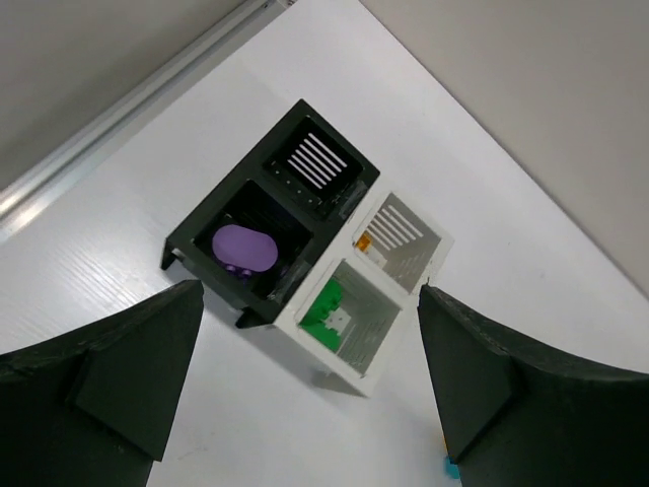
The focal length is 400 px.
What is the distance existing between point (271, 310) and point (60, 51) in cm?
28.9

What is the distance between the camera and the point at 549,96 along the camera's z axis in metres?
0.584

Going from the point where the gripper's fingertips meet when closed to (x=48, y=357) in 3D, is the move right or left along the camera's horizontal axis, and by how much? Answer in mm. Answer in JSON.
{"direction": "left", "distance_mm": 47}

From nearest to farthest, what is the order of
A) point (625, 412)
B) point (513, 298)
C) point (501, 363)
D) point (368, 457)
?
point (625, 412)
point (501, 363)
point (368, 457)
point (513, 298)

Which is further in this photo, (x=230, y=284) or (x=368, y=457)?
(x=368, y=457)

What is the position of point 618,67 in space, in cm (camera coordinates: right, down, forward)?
(37.8, -23.1, 50.7)

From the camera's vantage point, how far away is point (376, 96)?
0.594m

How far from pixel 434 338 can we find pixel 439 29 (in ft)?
1.992

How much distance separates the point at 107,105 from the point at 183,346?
42.9cm

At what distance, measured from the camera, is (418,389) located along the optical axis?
508 mm

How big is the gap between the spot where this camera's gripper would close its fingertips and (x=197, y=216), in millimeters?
195

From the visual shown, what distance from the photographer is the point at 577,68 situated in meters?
0.534

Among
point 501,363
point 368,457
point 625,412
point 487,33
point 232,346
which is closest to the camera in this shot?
point 625,412

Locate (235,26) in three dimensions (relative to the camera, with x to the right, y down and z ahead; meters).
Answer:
(-0.123, -0.305, 0.548)

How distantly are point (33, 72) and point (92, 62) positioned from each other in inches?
2.59

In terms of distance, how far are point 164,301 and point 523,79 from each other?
637mm

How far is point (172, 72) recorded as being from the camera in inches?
19.31

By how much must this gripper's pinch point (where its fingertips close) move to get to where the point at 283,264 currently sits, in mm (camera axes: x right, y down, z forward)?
(-32, -1, 225)

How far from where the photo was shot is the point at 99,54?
1.269ft

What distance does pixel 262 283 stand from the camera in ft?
1.272

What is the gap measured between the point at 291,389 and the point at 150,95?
15.00 inches

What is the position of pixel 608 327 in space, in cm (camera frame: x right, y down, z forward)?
(49.9, 14.0, 69.1)

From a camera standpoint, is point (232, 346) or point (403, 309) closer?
point (403, 309)

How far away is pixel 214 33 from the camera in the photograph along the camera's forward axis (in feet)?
1.729

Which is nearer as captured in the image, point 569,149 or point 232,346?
point 232,346

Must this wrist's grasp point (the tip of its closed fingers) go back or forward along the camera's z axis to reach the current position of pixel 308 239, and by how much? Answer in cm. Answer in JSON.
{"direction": "forward", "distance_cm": 20.8}

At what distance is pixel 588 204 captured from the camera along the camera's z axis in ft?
2.252
